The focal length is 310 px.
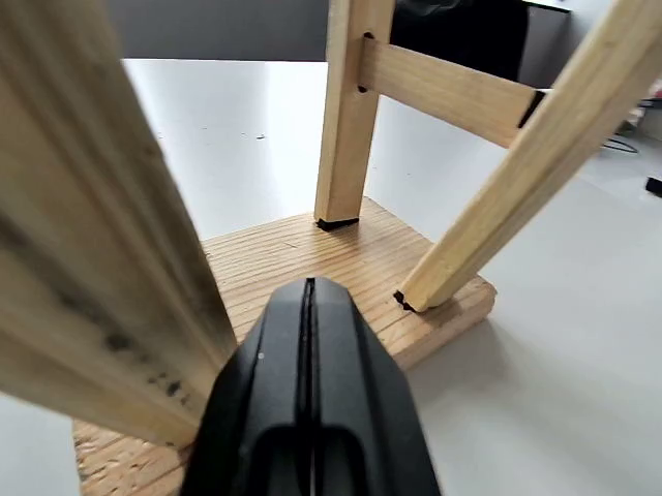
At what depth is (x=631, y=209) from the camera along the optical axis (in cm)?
38.2

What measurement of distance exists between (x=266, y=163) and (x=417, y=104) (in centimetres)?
24.3

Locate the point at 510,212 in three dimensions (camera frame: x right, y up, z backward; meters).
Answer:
(0.074, 0.021, -0.122)

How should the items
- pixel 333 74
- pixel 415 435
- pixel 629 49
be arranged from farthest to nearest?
pixel 333 74
pixel 629 49
pixel 415 435

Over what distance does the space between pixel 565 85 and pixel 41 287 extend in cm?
14.1

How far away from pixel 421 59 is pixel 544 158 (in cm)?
7.8

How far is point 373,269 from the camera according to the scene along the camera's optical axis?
0.206 m

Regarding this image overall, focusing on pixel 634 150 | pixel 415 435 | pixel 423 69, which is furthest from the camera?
pixel 634 150

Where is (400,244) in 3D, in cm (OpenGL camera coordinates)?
(5.9, 1.7, -22.9)

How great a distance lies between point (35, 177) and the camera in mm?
45

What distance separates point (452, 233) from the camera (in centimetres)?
14.4

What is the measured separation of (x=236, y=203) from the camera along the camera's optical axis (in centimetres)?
30.2

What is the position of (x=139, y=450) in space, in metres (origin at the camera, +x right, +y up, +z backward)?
(-0.068, -0.068, -0.117)

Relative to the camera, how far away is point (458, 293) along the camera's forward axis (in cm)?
19.4

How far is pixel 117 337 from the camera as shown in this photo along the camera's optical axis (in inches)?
2.60

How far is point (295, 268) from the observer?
197mm

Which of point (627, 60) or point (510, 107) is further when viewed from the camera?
point (510, 107)

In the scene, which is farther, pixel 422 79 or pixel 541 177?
pixel 422 79

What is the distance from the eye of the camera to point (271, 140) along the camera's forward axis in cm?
41.8

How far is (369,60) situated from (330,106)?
0.033 m

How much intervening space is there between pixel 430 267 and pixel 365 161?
9.5 centimetres

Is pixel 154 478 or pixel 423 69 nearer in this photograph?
pixel 154 478

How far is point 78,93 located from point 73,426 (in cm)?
13.2
